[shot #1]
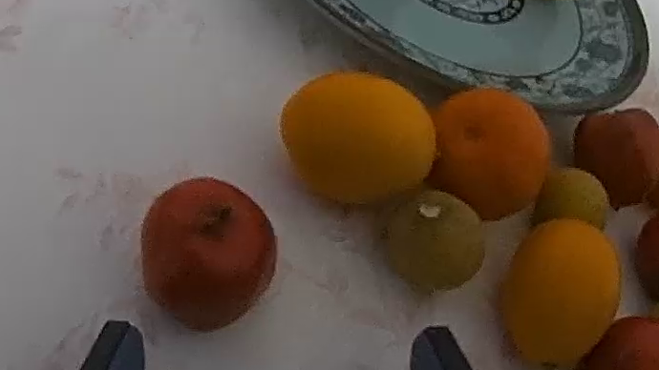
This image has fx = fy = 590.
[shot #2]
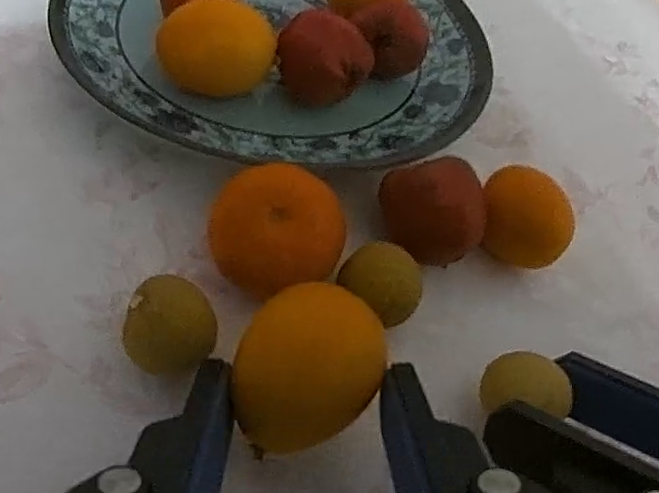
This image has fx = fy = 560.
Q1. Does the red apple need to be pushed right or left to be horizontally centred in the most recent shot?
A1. left

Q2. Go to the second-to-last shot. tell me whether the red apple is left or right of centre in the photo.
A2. left

